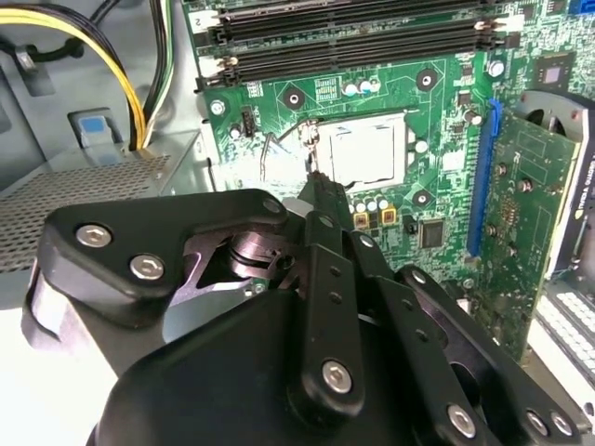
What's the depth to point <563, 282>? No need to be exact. around 28 cm
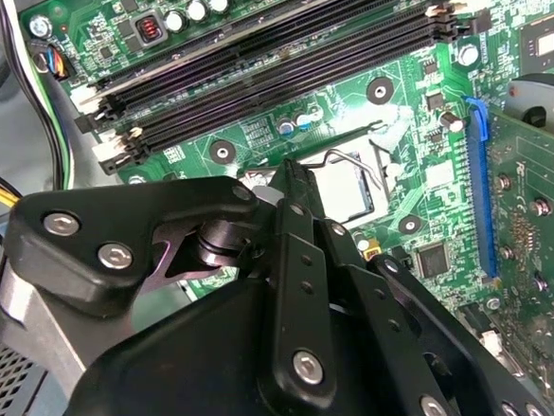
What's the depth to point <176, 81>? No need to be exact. around 15 cm
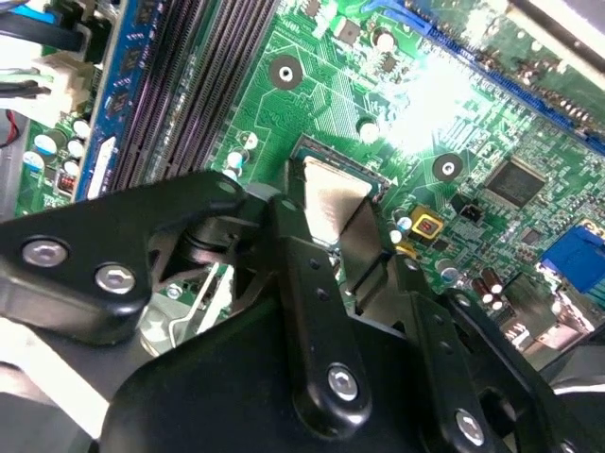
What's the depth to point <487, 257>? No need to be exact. around 18 cm
